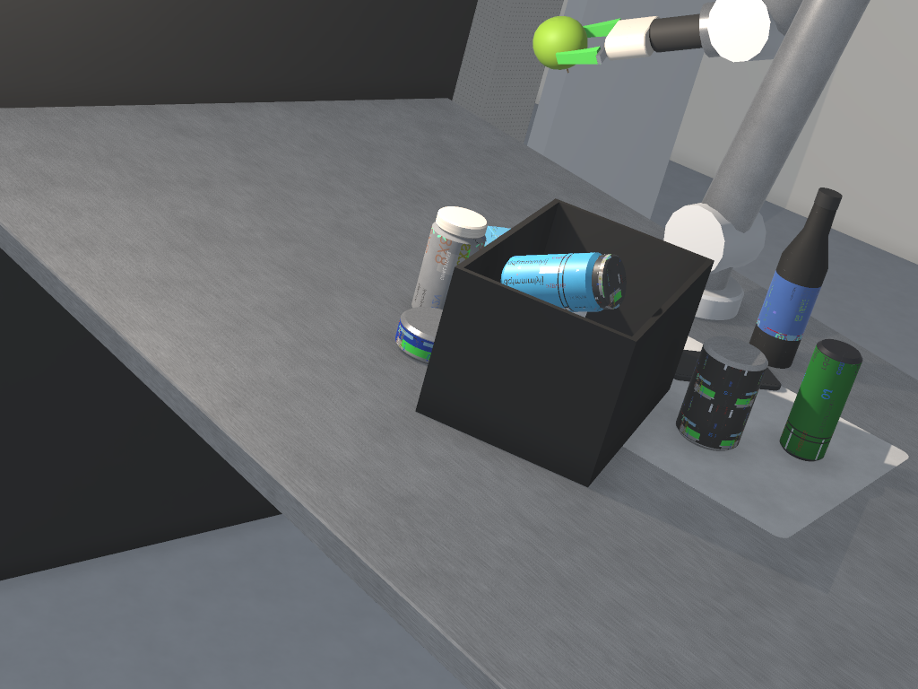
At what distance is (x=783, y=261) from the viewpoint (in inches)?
78.25

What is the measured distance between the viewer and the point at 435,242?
1.854 metres

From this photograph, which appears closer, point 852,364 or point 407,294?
point 852,364

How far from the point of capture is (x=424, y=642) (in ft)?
4.491

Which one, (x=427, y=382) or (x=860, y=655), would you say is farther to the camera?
(x=427, y=382)

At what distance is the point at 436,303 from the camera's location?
187.5cm

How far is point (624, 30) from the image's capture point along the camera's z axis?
2168 mm

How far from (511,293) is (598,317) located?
0.315 meters

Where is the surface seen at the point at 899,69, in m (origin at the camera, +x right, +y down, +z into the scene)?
(1.391, -0.867, 5.053)

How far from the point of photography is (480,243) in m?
1.853

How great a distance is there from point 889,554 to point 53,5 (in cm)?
128.5

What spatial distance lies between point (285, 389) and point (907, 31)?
3.847 meters

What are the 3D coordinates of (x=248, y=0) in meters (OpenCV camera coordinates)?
(-0.308, -0.503, 2.342)

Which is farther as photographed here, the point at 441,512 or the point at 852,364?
the point at 852,364

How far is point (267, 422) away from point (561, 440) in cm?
29.7

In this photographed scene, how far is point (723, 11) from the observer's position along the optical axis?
6.807 ft

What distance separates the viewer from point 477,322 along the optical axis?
162.3 cm
